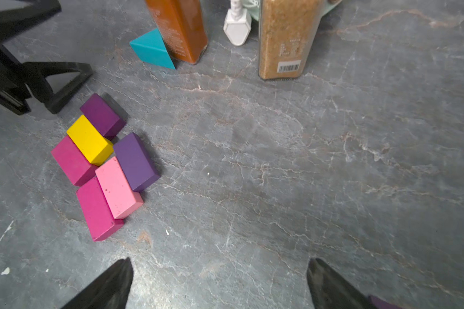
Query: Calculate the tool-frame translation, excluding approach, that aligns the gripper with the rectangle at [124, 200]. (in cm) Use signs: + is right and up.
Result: (-10.3, -3.2)
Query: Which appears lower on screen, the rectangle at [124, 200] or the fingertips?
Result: the fingertips
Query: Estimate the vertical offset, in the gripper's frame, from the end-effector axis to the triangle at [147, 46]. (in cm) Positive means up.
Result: 10.7
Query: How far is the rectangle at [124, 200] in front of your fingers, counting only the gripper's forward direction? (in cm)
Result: 9.5
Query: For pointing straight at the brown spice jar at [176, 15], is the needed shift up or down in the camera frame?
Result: up
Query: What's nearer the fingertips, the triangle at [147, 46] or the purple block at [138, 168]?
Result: purple block
